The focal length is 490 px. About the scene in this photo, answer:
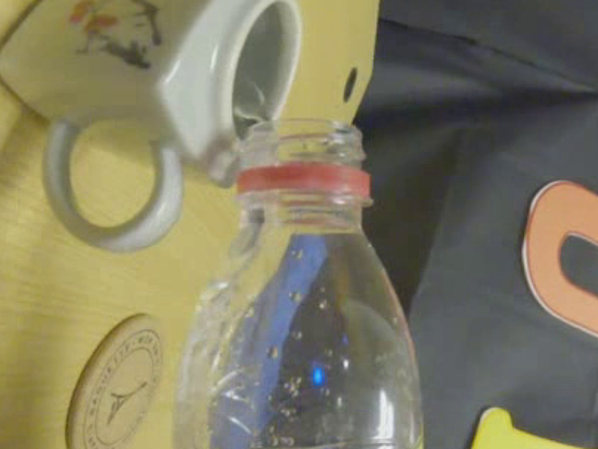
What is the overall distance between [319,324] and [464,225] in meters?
0.661

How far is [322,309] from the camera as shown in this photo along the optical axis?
103 millimetres

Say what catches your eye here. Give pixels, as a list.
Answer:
- clear plastic water bottle [300,424]
- lidless white ceramic teapot [161,53]
- round tan coaster [117,390]

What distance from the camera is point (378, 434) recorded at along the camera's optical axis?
9.2cm

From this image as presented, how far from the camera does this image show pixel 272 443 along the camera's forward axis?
90mm

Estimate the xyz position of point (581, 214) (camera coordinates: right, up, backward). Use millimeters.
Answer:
(457, 47, -711)

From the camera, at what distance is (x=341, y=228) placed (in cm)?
11.4

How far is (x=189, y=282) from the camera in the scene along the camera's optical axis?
31.8 cm

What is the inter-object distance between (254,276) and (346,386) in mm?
34

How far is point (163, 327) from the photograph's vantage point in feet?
0.946

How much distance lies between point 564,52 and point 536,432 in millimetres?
714

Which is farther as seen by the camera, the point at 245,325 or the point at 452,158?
the point at 452,158

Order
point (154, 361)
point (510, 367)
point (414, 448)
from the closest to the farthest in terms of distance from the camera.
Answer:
point (414, 448), point (154, 361), point (510, 367)

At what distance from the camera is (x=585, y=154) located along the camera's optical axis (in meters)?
0.704

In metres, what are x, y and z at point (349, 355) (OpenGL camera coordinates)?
(0.011, -0.030, -0.098)

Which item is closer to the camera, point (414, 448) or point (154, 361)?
point (414, 448)

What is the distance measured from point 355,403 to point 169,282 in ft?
0.715

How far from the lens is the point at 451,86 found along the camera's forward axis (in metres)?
0.754
